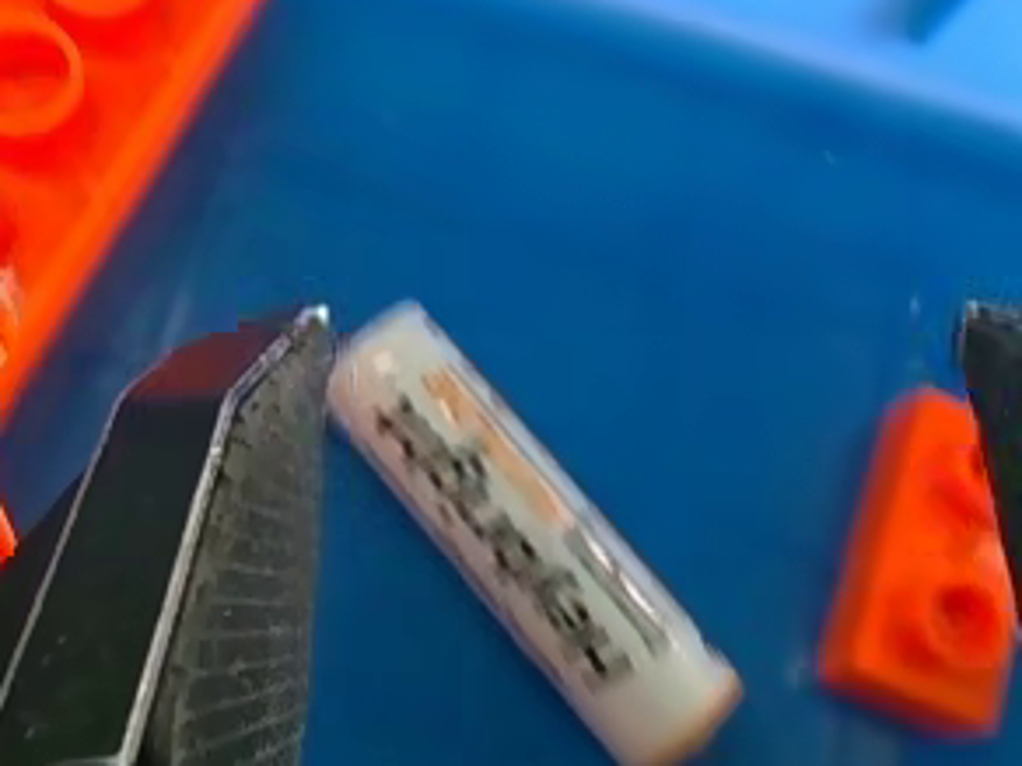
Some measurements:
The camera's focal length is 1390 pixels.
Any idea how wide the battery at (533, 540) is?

13 mm.

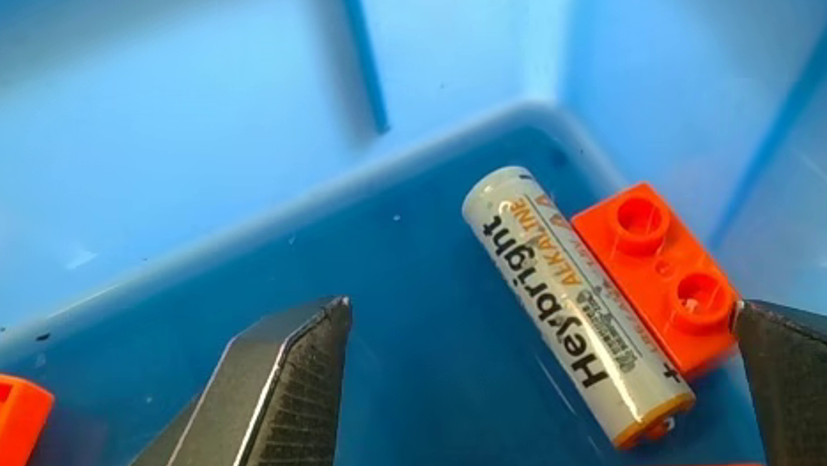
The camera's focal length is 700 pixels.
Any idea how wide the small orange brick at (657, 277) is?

15 mm.

